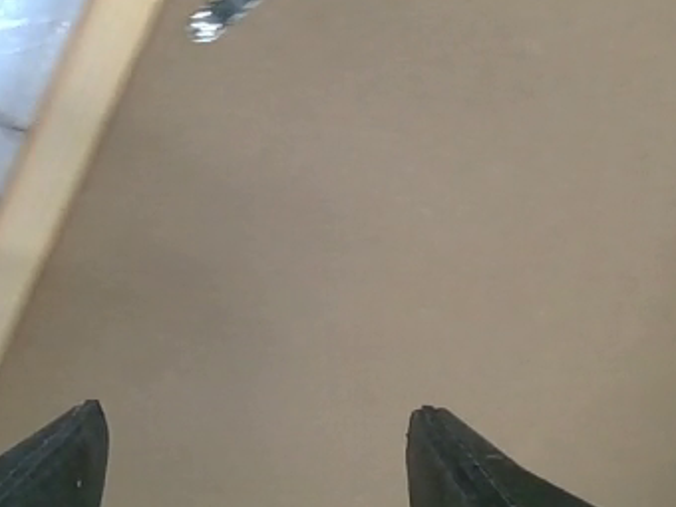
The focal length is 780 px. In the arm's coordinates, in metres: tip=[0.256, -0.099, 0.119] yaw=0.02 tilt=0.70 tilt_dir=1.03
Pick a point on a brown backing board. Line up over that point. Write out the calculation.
Brown backing board: at (504, 171)
Where the gripper would land: (135, 297)
Error right in the picture: about 0.137 m
Error up in the picture: about 0.032 m
Picture right, in the arm's axes = (cos(yaw), sin(yaw)) = (cos(0.02), sin(0.02)) = (1.000, 0.020)
Picture up, in the arm's axes = (-sin(yaw), cos(yaw)) = (-0.020, 1.000)
Move = error right * picture right + error up * picture up = 0.137 * (1.000, 0.020) + 0.032 * (-0.020, 1.000) = (0.136, 0.035) m
Target = tip + move = (0.256, -0.099) + (0.136, 0.035) = (0.392, -0.064) m
Distance to move = sqrt(0.136^2 + 0.035^2) = 0.140 m
Lined up before moving (within 0.02 m)? 0.140 >= 0.02, so no
